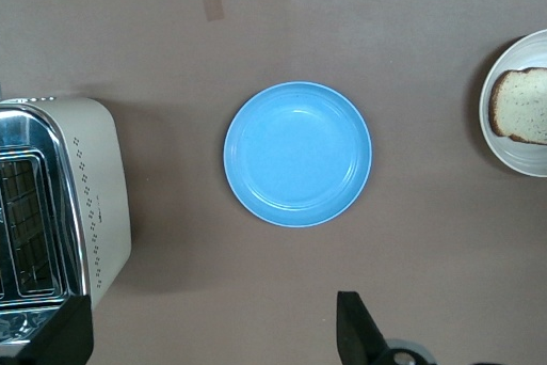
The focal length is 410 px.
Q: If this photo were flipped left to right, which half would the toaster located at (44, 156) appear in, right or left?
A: Right
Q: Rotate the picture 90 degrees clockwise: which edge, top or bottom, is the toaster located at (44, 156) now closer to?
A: Top
